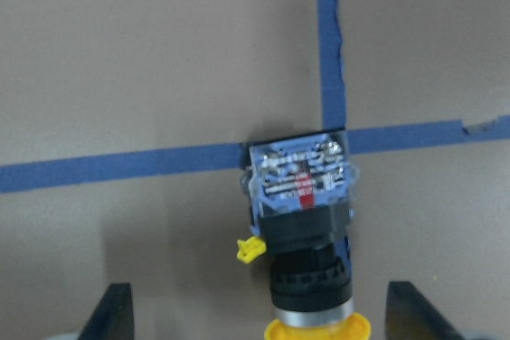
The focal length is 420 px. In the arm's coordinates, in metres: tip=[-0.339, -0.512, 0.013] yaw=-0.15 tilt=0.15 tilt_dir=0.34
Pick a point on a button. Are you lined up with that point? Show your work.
Button: at (302, 239)
Where the gripper would land: (252, 282)
Gap right in the picture: about 0.012 m
Gap up in the picture: about 0.025 m
Picture right, in the arm's axes = (cos(yaw), sin(yaw)) = (cos(-0.15), sin(-0.15)) = (0.989, -0.149)
Picture up, in the arm's axes = (-sin(yaw), cos(yaw)) = (0.149, 0.989)
Move = gap right * picture right + gap up * picture up = 0.012 * (0.989, -0.149) + 0.025 * (0.149, 0.989) = (0.016, 0.023) m
New position = tip + move = (-0.339, -0.512) + (0.016, 0.023) = (-0.323, -0.489) m
Length of the move = sqrt(0.016^2 + 0.023^2) = 0.028 m
Lined up (within 0.02 m)? 0.028 >= 0.02, so no
